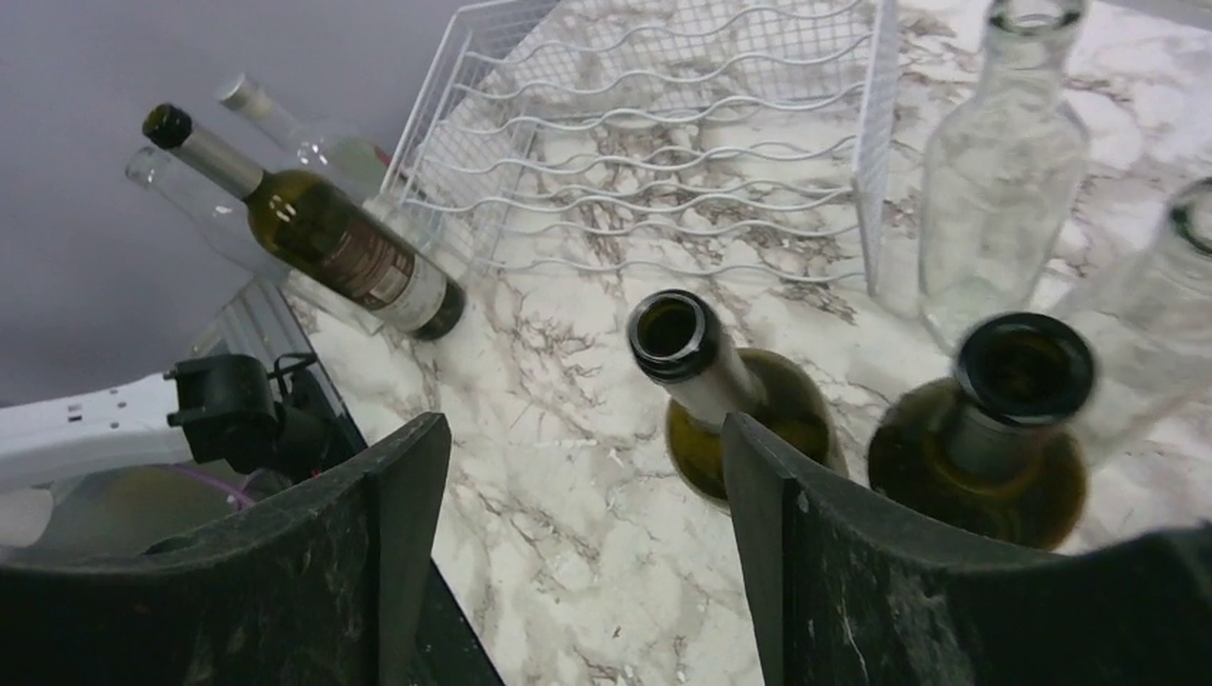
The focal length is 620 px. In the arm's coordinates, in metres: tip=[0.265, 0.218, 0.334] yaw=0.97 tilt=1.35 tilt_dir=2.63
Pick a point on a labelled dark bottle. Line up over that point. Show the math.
Labelled dark bottle: at (974, 450)
Going straight down, the gripper lands at: (780, 572)
Gap right in the picture ≈ 0.090 m
Gap up in the picture ≈ 0.001 m
Picture right, in the arm's axes = (cos(yaw), sin(yaw)) = (cos(0.97), sin(0.97)) = (0.565, 0.825)
Picture up, in the arm's axes = (-sin(yaw), cos(yaw)) = (-0.825, 0.565)
Move = gap right × picture right + gap up × picture up = 0.090 × (0.565, 0.825) + 0.001 × (-0.825, 0.565) = (0.050, 0.075) m
Goal = tip + move = (0.265, 0.218) + (0.050, 0.075) = (0.315, 0.293) m
Length of the move = √(0.050² + 0.075²) = 0.090 m
Lined up before moving (within 0.02 m)? 0.090 ≥ 0.02, so no
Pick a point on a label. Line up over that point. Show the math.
Label: at (372, 270)
Going straight down, the gripper lands at: (780, 572)
Gap right in the picture ≈ -0.287 m
Gap up in the picture ≈ 0.240 m
Picture right, in the arm's axes = (cos(yaw), sin(yaw)) = (cos(0.97), sin(0.97)) = (0.565, 0.825)
Picture up, in the arm's axes = (-sin(yaw), cos(yaw)) = (-0.825, 0.565)
Move = gap right × picture right + gap up × picture up = -0.287 × (0.565, 0.825) + 0.240 × (-0.825, 0.565) = (-0.360, -0.101) m
Goal = tip + move = (0.265, 0.218) + (-0.360, -0.101) = (-0.095, 0.117) m
Length of the move = √((-0.360)² + (-0.101)²) = 0.374 m
Lined up before moving (within 0.02 m)? 0.374 ≥ 0.02, so no
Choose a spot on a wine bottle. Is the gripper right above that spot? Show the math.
Wine bottle: at (313, 229)
Going straight down, the gripper lands at: (780, 572)
Gap right in the picture ≈ -0.294 m
Gap up in the picture ≈ 0.243 m
Picture right, in the arm's axes = (cos(yaw), sin(yaw)) = (cos(0.97), sin(0.97)) = (0.565, 0.825)
Picture up, in the arm's axes = (-sin(yaw), cos(yaw)) = (-0.825, 0.565)
Move = gap right × picture right + gap up × picture up = -0.294 × (0.565, 0.825) + 0.243 × (-0.825, 0.565) = (-0.367, -0.105) m
Goal = tip + move = (0.265, 0.218) + (-0.367, -0.105) = (-0.102, 0.113) m
Length of the move = √((-0.367)² + (-0.105)²) = 0.382 m
Lined up (within 0.02 m)? 0.382 ≥ 0.02, so no
